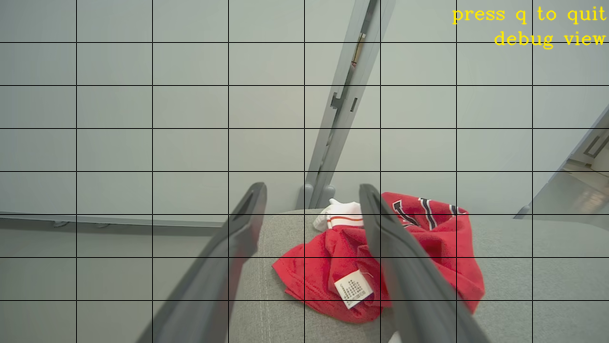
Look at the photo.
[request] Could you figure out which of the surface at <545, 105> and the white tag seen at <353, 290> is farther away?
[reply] surface at <545, 105>
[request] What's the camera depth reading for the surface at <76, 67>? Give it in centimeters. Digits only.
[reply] 41.9
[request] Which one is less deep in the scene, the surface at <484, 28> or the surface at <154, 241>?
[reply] surface at <484, 28>
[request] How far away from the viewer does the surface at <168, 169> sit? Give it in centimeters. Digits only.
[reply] 56.4
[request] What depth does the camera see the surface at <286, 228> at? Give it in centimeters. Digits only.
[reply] 35.6
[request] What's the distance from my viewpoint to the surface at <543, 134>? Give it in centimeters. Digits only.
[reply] 77.1
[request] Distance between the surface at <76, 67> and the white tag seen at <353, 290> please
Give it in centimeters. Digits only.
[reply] 60.5
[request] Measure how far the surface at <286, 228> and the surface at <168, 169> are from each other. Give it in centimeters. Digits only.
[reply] 38.1
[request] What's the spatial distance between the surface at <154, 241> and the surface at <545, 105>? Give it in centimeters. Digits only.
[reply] 127.3
